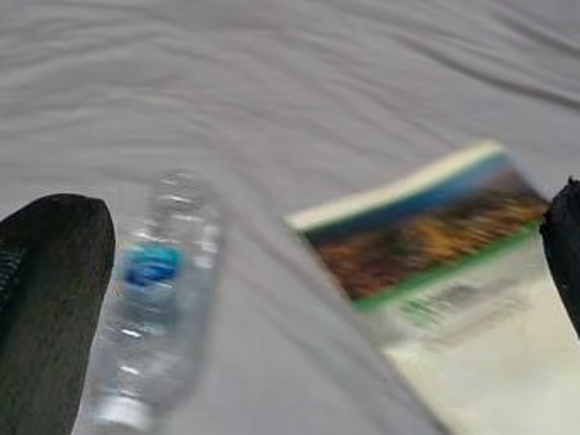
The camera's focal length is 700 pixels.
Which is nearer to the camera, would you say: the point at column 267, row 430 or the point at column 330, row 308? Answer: the point at column 267, row 430
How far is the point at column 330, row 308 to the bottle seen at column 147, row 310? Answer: 123 mm
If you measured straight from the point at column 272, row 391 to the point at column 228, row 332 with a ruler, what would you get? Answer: 54 mm
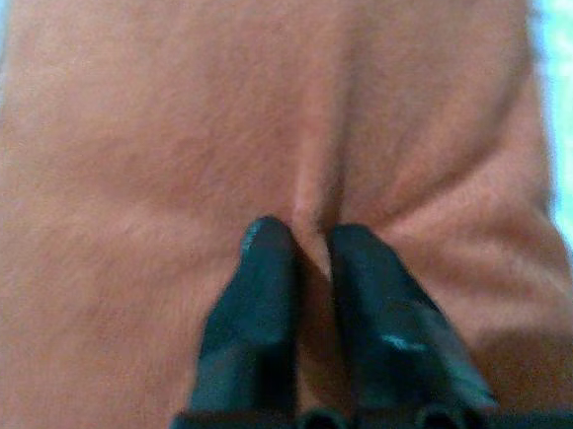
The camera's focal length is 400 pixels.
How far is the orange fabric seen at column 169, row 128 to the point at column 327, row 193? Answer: 43 mm
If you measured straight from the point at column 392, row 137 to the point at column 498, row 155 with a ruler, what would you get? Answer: 29 mm
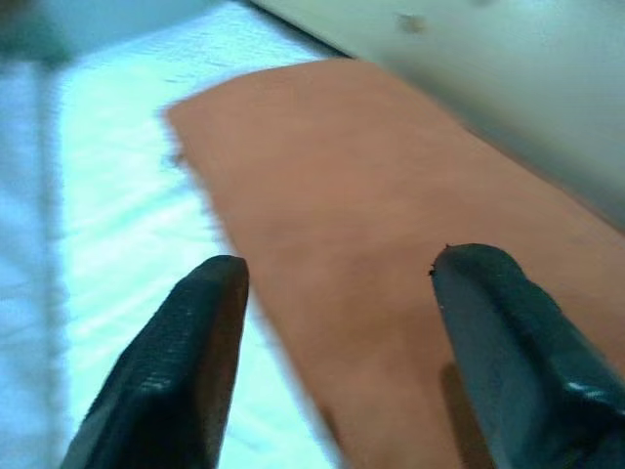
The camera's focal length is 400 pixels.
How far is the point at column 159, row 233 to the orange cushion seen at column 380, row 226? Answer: 251 mm
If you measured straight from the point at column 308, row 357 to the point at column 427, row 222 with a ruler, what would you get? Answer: 97 mm
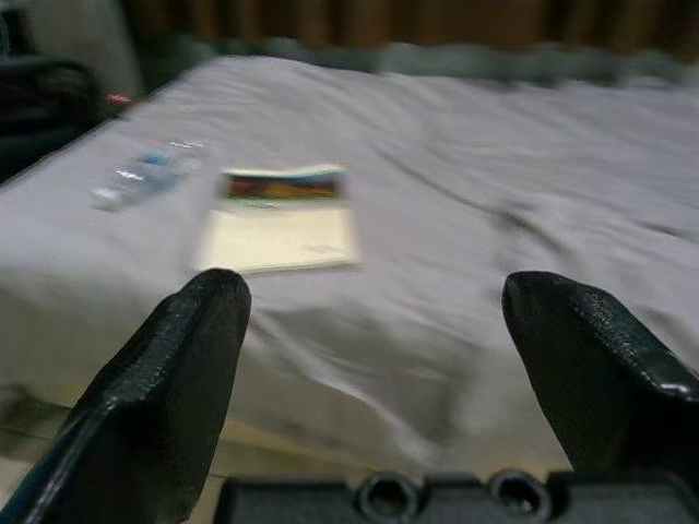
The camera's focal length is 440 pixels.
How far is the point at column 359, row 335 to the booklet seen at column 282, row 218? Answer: 228 mm
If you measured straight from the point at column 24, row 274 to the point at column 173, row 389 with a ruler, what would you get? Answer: 635 mm
